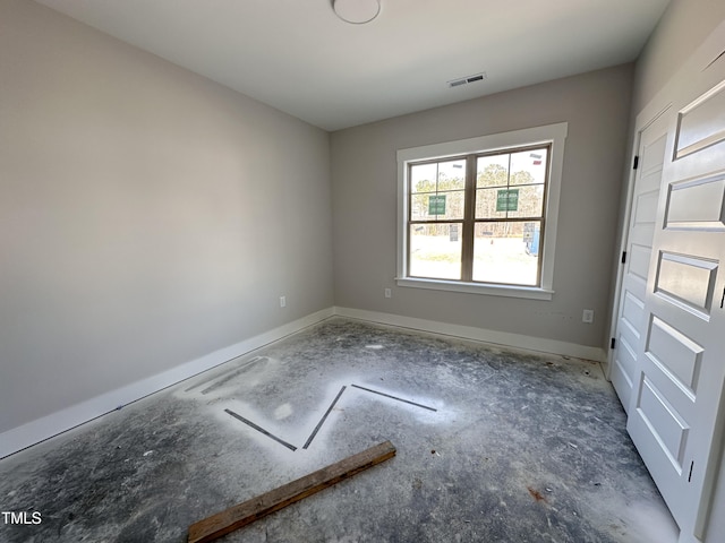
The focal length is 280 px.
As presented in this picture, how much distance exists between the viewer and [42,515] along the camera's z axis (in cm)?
134

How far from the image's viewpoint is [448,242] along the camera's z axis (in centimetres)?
349

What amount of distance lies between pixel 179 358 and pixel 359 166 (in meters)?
3.00

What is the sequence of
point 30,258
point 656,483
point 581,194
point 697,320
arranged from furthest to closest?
point 581,194 > point 30,258 > point 656,483 > point 697,320

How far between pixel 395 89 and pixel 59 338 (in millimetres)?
3375

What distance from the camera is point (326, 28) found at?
194 centimetres

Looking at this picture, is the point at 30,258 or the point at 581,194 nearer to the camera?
the point at 30,258

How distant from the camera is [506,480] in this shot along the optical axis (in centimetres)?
149

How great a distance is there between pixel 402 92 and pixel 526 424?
3.08 m

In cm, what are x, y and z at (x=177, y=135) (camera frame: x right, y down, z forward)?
(-156, -115, 239)

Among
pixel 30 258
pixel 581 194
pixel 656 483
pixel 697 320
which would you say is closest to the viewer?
pixel 697 320

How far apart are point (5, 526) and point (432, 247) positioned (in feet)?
12.2

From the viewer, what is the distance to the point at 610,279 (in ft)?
8.59

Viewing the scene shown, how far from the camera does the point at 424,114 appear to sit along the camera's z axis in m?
3.30

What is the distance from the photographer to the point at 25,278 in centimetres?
172

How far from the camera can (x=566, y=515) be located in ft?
4.28

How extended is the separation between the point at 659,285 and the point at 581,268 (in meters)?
1.34

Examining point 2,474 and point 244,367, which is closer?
point 2,474

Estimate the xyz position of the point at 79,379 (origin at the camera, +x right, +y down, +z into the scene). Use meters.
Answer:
(-1.97, 0.75, 1.97)

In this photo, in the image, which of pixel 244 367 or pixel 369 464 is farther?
pixel 244 367

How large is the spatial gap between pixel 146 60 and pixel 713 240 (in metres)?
3.55

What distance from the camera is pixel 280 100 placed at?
118 inches

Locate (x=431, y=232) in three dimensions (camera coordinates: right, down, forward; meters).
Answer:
(0.87, -0.50, 3.59)
